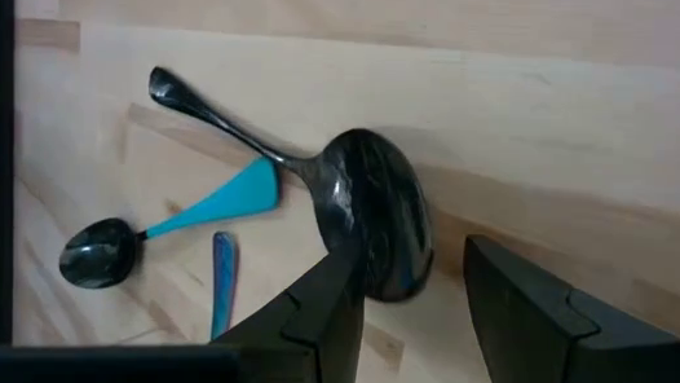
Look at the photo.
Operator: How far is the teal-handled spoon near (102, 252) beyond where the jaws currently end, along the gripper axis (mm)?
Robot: 121
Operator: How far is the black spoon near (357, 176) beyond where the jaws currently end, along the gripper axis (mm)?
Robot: 23
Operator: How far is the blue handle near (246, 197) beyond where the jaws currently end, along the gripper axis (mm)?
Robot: 68
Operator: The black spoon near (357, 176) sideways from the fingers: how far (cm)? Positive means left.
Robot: +1.8
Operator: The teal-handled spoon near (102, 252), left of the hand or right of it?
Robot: left
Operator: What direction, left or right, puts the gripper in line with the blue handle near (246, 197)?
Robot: left
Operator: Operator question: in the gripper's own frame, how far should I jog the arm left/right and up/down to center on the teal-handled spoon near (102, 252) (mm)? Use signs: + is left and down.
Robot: (+176, +66)
